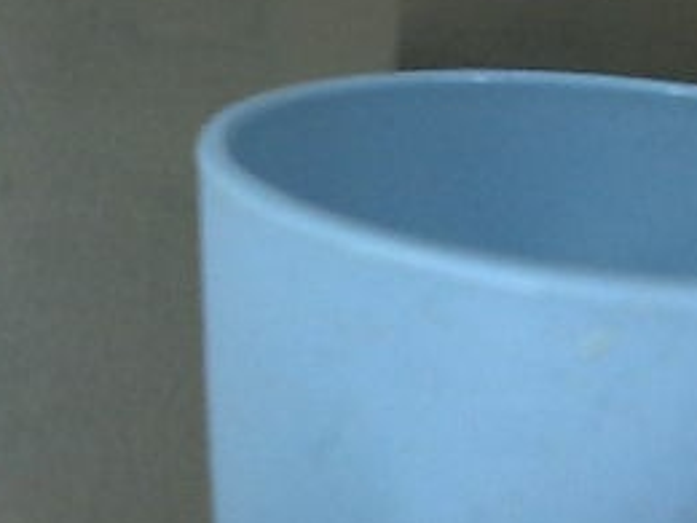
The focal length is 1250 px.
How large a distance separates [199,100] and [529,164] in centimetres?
4.1

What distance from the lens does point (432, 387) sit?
0.103 metres

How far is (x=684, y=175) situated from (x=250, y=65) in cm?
5.5

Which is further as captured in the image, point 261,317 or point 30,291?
point 30,291

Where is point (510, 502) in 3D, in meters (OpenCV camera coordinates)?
(0.013, 0.020, 0.103)

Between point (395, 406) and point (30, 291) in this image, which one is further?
point (30, 291)

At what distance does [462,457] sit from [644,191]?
2.38 inches

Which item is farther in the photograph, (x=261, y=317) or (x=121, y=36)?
(x=121, y=36)

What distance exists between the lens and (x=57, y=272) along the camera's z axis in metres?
0.160

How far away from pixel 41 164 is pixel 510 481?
0.080 meters

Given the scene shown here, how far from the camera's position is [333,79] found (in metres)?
0.153

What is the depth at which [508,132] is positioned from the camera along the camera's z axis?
0.493ft

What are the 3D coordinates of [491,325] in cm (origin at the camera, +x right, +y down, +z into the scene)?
(1.2, 0.5, 10.1)

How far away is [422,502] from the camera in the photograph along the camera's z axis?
106 millimetres

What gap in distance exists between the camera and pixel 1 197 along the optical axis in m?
0.158

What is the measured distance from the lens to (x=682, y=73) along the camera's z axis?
0.500 feet

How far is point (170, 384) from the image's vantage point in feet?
0.535

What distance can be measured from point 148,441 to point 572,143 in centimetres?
6.6

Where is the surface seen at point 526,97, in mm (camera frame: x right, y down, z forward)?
(22, -20, 150)

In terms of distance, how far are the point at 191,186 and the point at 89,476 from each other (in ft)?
0.131

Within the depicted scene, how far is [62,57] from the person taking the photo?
0.153 meters
